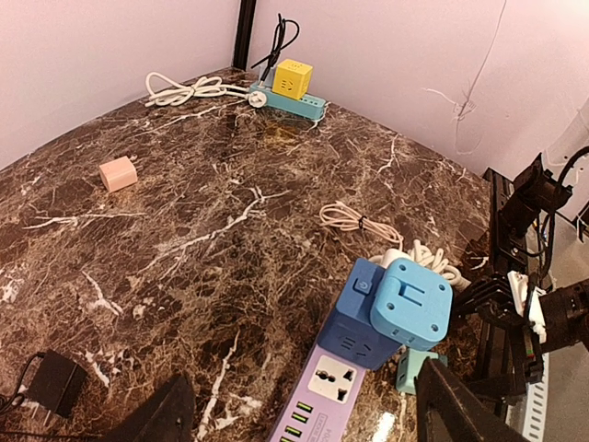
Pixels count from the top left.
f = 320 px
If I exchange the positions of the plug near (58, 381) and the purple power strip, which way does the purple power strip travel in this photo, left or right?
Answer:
Left
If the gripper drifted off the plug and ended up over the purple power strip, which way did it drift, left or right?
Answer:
Right
